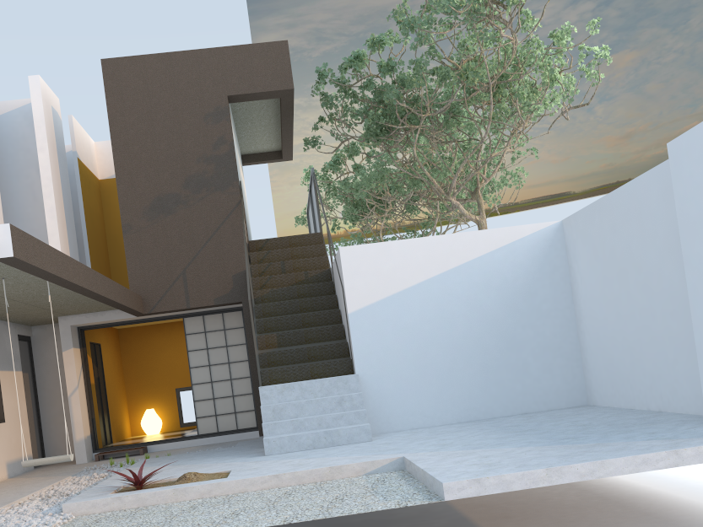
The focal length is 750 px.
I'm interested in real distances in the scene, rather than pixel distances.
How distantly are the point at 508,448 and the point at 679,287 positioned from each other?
2.19m

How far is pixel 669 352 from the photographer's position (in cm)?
689

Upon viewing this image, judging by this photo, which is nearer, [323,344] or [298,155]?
[323,344]

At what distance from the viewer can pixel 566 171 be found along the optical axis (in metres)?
22.0

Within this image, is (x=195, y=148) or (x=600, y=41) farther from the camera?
(x=600, y=41)

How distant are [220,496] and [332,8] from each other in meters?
20.8

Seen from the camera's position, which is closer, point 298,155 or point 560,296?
point 560,296

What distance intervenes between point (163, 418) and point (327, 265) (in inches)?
209

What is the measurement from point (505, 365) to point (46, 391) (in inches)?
283

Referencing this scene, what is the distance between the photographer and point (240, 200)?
36.1 feet

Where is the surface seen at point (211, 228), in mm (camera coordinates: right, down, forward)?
(-2040, -497, 10948)

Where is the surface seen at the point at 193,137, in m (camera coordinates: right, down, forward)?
(-2.31, -1.83, 11.13)

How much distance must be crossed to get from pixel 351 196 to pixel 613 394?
31.6 ft

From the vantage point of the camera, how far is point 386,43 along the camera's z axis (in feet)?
35.3

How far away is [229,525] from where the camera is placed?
4.67 meters

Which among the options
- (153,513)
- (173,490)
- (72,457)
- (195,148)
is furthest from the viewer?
(195,148)

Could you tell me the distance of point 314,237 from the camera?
11316 mm

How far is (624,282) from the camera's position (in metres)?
7.68

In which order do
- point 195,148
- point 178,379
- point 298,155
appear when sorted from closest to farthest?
point 195,148 → point 178,379 → point 298,155

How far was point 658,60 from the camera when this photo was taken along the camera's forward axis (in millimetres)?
21064

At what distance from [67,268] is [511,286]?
5012 millimetres

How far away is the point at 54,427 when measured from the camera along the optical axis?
11.4 metres

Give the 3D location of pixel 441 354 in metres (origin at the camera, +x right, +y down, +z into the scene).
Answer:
(1.07, 1.08, 8.80)
